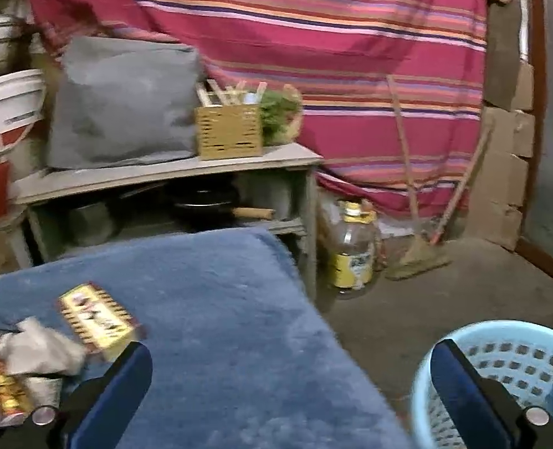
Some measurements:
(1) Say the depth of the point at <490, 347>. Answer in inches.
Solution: 12.0 inches
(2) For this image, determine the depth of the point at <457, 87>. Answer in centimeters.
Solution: 128.3 centimeters
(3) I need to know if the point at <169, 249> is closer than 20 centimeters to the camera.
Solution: No
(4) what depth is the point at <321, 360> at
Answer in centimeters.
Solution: 28.1 centimeters
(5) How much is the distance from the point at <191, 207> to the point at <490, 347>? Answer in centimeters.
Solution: 71.1 centimeters
